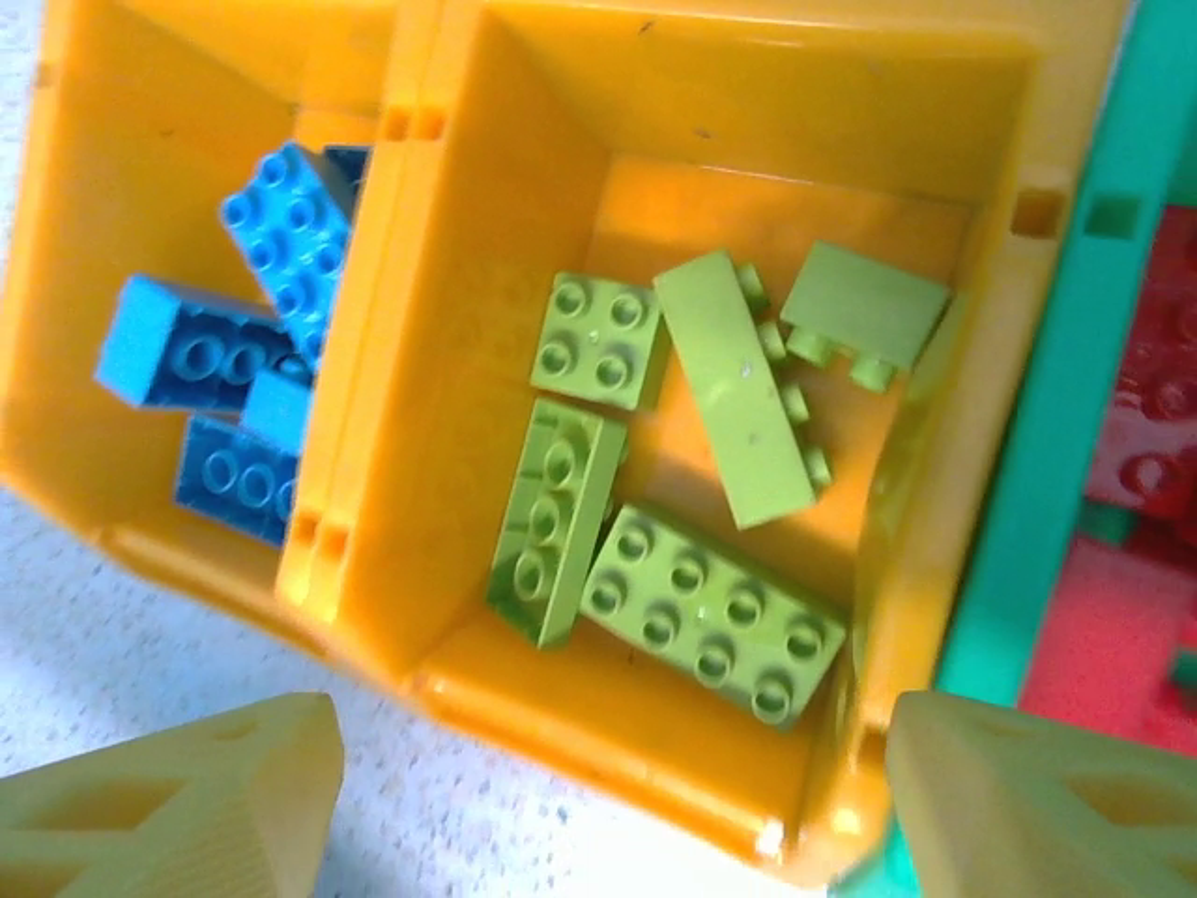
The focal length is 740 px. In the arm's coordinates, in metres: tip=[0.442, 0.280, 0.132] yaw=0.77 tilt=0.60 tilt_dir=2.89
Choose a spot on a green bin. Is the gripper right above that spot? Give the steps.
Green bin: at (1048, 431)
Spot straight below the gripper: (736, 611)
Gap right in the picture ≈ 0.057 m
Gap up in the picture ≈ 0.038 m
Picture right, in the arm's axes = (cos(yaw), sin(yaw)) = (cos(0.77), sin(0.77)) = (0.718, 0.696)
Picture up, in the arm's axes = (-sin(yaw), cos(yaw)) = (-0.696, 0.718)
Move = gap right × picture right + gap up × picture up = 0.057 × (0.718, 0.696) + 0.038 × (-0.696, 0.718) = (0.014, 0.067) m
Target = tip + move = (0.442, 0.280) + (0.014, 0.067) = (0.456, 0.347) m
Length of the move = √(0.014² + 0.067²) = 0.068 m
Lined up (within 0.02 m)? 0.068 ≥ 0.02, so no
